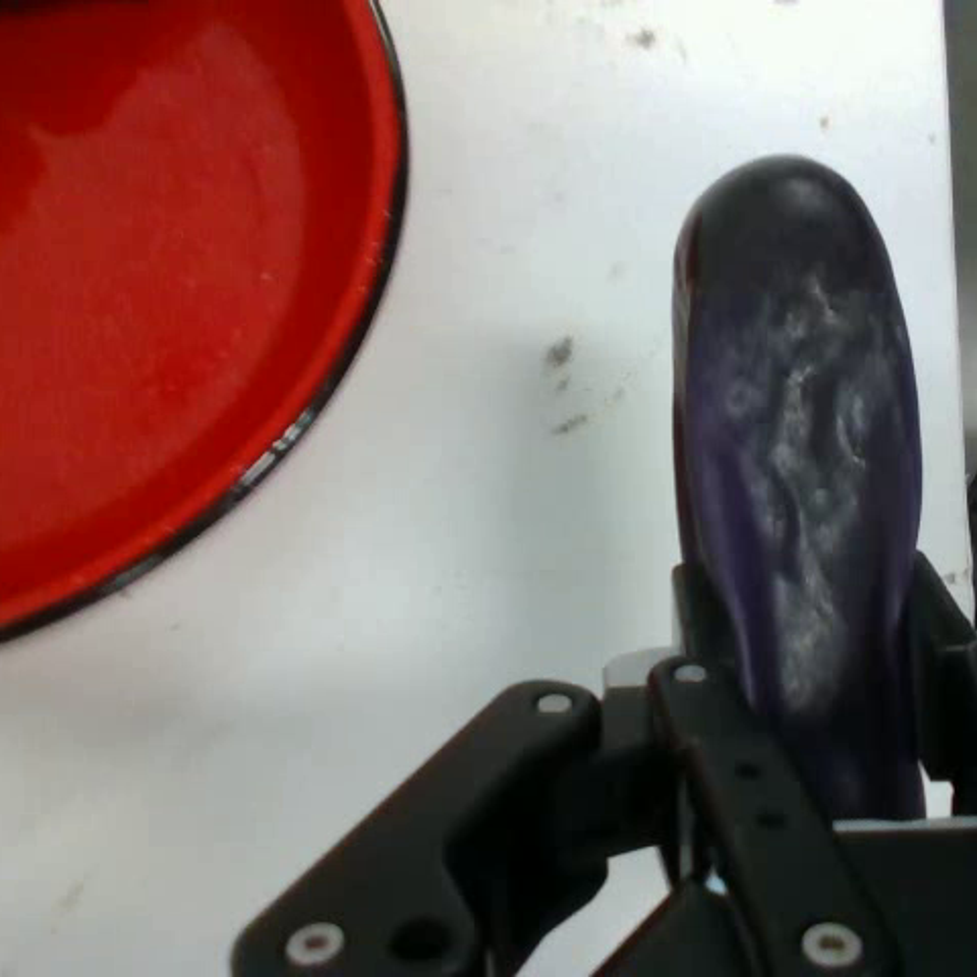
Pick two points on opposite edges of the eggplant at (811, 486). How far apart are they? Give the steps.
Real span ≈ 3.6 cm
Edge pixels: (676, 488), (921, 485)
Span in the image = √((921 − 676)² + (488 − 485)²) = 245 px
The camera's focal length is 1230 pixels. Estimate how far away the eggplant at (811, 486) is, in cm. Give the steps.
Depth = focal length × real span ÷ span in the image = 1230 × 3.6 ÷ 245 = 18.1 cm
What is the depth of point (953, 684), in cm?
15.9
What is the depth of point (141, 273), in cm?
32.5
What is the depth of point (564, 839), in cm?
14.4
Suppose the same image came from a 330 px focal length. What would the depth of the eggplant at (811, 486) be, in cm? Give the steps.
Depth = focal length × real span ÷ span in the image = 330 × 3.6 ÷ 245 = 4.8 cm
